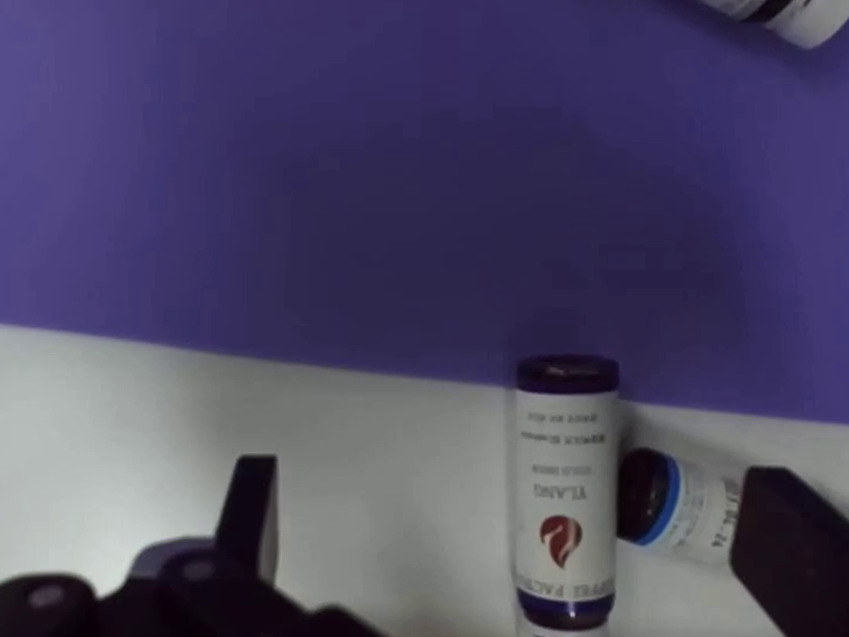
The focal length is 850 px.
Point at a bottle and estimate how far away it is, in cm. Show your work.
Position in the image: (566, 424)
Edges: (514, 513), (615, 516)
Apparent span = √((615 - 514)² + (516 - 513)²) = 101 px
Actual span ≈ 2.4 cm
Distance from the camera = focal length · actual span / apparent span = 850 · 2.4 / 101 = 20.2 cm
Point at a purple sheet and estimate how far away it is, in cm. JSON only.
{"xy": [426, 174], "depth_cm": 20.9}
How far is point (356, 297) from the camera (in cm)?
21.1
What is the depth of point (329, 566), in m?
0.219
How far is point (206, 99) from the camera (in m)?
0.201
